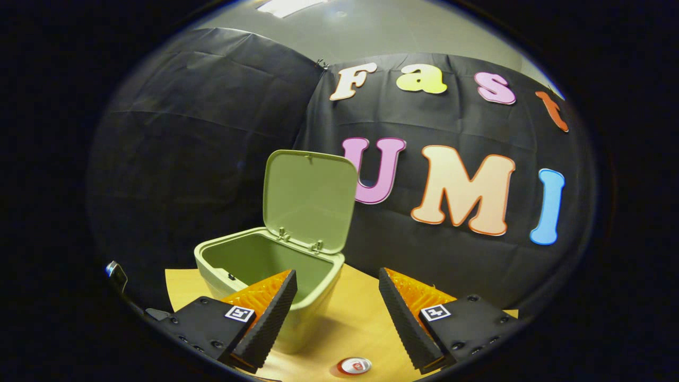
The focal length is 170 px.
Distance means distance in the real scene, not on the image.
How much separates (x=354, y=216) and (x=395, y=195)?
228 mm

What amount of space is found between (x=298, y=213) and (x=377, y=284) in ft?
1.89

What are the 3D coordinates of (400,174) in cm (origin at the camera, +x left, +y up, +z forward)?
(-23.8, 9.5, 62.7)

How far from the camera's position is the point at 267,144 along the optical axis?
32.82 inches

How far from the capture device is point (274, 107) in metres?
0.79

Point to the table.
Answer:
(361, 329)

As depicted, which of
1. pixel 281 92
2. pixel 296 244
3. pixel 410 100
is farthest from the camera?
pixel 281 92

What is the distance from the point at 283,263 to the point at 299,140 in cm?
93.7

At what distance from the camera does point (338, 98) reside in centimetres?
87.4

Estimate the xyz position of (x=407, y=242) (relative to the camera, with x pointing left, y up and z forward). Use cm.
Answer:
(-26.2, -20.7, 59.5)

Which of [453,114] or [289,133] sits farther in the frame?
[289,133]

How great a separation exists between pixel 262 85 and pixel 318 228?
904 mm

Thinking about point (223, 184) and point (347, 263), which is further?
point (347, 263)

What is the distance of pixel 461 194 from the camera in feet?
1.55

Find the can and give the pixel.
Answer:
(356, 365)

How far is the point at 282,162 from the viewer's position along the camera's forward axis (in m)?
0.30

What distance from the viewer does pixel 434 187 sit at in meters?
0.54

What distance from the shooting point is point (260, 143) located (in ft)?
2.60

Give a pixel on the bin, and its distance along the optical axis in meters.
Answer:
(313, 302), 0.169 meters

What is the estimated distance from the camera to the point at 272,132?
0.84m
